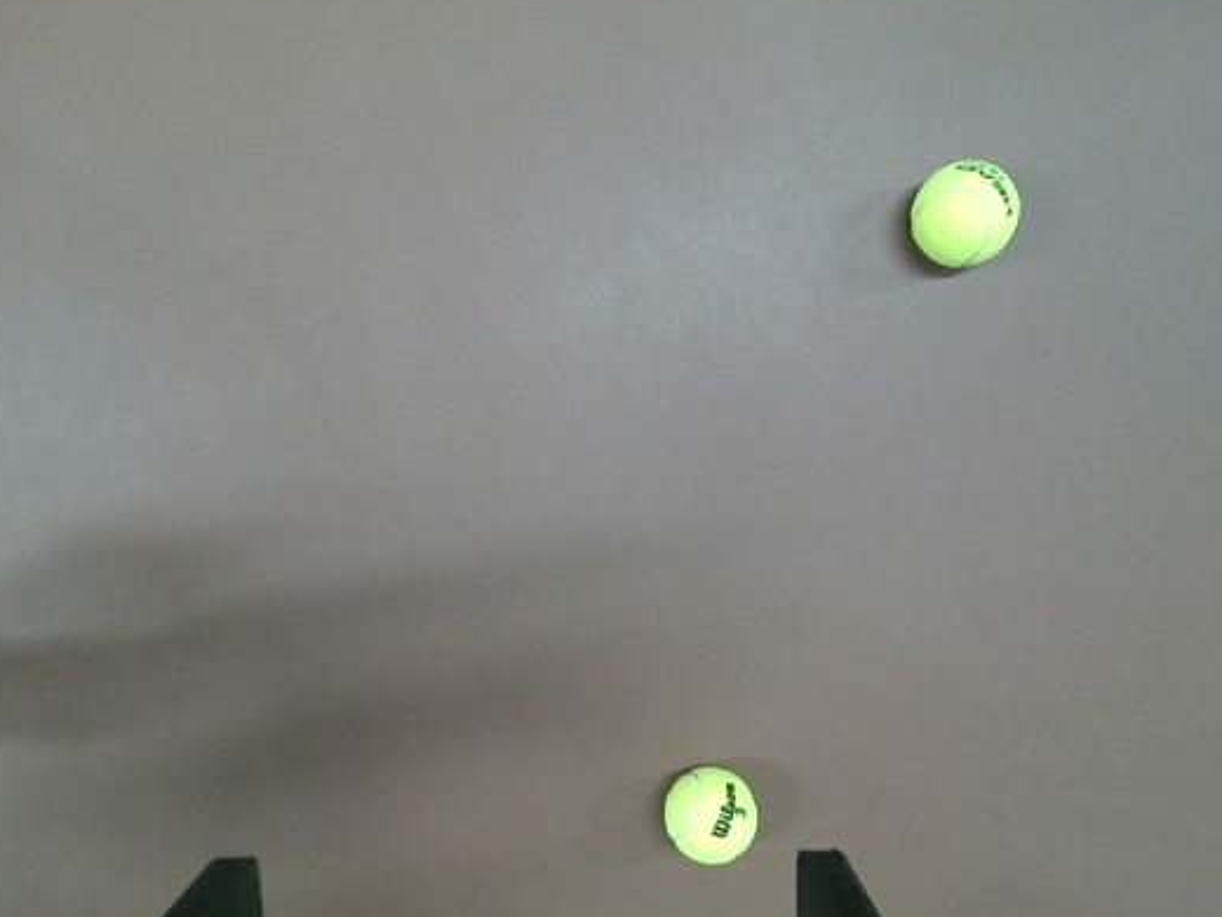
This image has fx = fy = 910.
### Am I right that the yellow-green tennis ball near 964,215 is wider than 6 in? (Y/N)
N.

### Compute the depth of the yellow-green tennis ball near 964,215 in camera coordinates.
About 22.6 in.

